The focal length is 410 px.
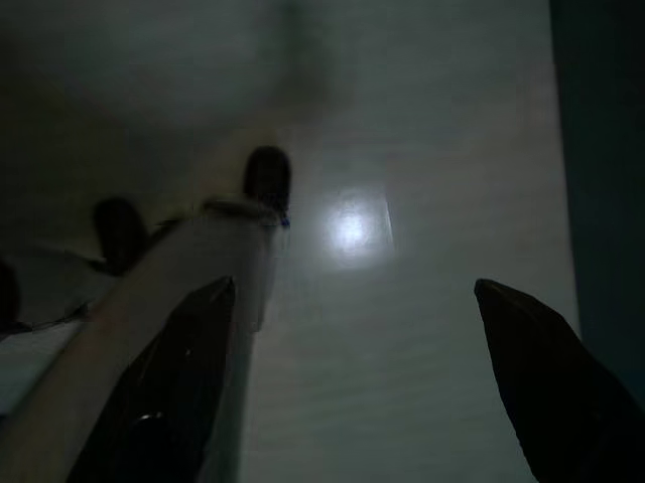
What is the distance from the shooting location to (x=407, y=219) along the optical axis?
664 millimetres

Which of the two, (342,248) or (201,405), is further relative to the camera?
(342,248)

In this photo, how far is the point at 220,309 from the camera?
0.327ft

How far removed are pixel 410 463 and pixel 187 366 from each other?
2.895ft

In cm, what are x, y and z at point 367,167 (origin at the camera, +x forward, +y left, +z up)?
(64.5, -6.8, 10.8)

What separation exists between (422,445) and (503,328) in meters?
0.834

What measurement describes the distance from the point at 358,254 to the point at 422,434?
41.0 centimetres

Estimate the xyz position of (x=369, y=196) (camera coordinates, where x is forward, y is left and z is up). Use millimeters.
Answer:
(658, -73, 63)

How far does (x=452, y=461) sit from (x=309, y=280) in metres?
0.489

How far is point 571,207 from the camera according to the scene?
0.646 m

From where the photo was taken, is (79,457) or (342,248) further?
(342,248)

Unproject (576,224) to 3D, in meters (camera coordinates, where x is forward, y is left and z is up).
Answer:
(0.644, -0.400, 0.018)

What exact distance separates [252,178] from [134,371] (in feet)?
1.829

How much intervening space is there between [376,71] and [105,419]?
2.022ft

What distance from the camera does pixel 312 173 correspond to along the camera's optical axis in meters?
0.650

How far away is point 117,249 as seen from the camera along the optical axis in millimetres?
630

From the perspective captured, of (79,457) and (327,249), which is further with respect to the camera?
(327,249)

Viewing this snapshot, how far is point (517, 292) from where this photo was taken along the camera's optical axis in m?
0.099

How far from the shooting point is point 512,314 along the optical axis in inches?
3.67

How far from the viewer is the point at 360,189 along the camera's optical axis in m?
0.655

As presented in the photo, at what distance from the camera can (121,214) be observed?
65.1cm
